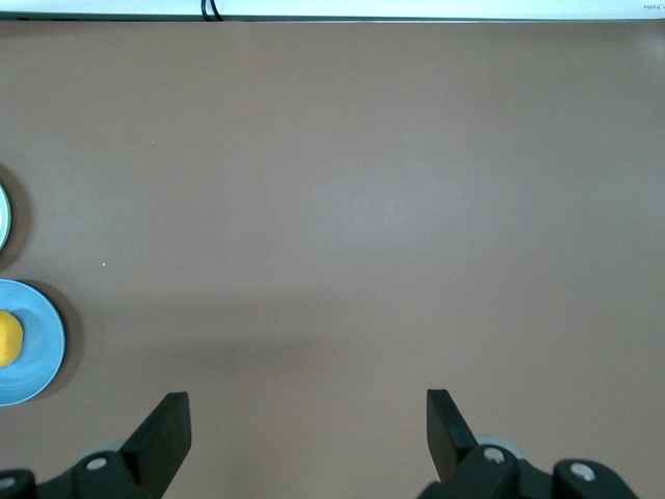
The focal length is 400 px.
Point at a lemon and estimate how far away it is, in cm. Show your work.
Location: (10, 326)
Endpoints: (11, 315), (11, 363)
Size in the image = 363 − 315 = 48 px
True size ≈ 7.3 cm
Depth = focal length × true size / size in the image = 400 × 7.3 / 48 = 60.8 cm
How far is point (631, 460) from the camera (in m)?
0.65
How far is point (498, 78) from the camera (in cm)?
63.5
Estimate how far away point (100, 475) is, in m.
0.10
